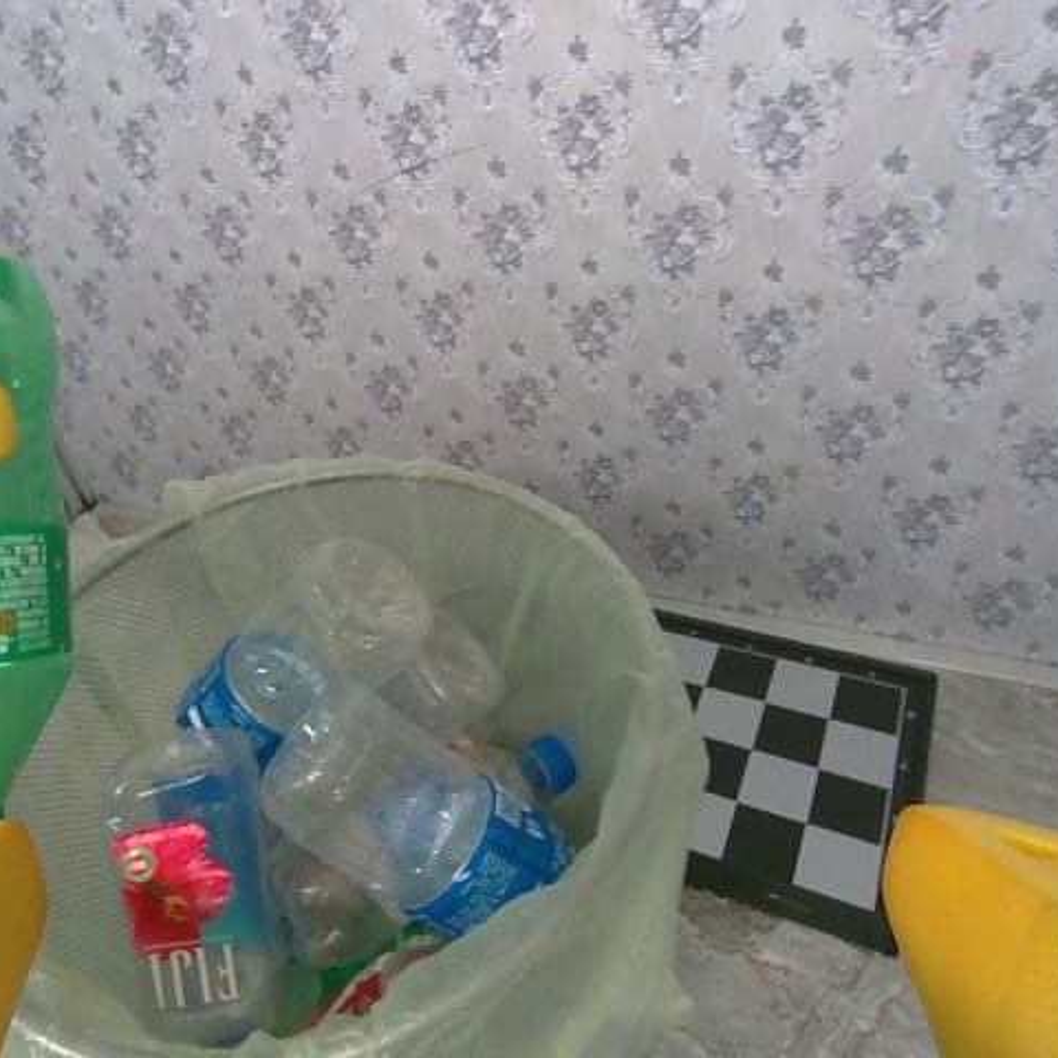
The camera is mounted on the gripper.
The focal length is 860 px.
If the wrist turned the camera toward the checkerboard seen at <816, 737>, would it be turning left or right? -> right
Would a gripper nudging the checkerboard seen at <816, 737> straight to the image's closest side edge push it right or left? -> right
